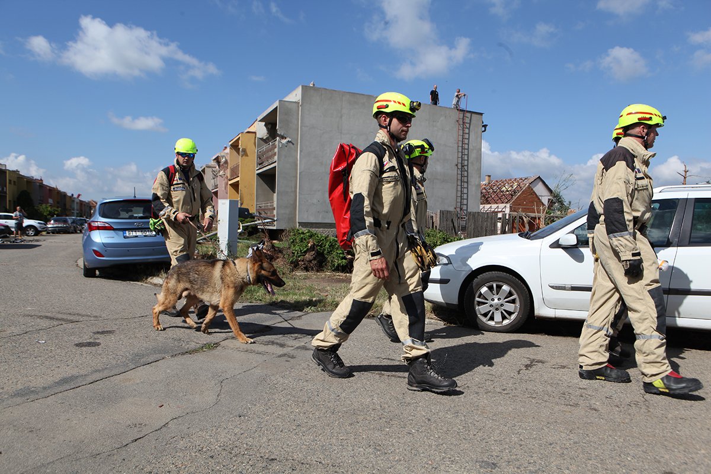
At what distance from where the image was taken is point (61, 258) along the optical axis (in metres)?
14.7

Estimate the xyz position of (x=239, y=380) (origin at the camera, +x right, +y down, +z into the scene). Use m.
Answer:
(-0.91, 1.12, 3.90)

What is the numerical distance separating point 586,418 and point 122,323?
474cm

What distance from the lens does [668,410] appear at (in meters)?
3.49

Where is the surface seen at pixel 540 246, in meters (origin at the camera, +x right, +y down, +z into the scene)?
(2.13, 0.11, 5.73)

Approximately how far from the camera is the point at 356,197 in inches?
143

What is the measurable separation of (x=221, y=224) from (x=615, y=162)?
768 centimetres

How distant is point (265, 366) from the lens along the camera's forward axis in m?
4.28

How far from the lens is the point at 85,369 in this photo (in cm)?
400

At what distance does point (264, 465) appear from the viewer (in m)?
2.57

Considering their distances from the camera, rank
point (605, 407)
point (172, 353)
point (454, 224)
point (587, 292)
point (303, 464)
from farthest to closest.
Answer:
1. point (454, 224)
2. point (587, 292)
3. point (172, 353)
4. point (605, 407)
5. point (303, 464)

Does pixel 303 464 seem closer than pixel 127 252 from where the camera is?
Yes

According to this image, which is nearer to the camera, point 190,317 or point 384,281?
point 384,281

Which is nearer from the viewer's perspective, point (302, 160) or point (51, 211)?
point (302, 160)

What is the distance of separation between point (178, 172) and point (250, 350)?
102 inches

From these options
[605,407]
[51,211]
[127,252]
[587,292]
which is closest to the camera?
[605,407]

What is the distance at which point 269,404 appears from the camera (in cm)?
340

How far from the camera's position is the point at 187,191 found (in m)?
6.17

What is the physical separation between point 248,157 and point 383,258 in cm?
2918

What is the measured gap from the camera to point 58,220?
48594 millimetres

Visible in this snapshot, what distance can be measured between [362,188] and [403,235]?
58 cm

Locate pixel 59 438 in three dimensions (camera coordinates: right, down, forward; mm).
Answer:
(-1673, 1137, 2818)

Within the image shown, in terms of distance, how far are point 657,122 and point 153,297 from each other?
660 cm
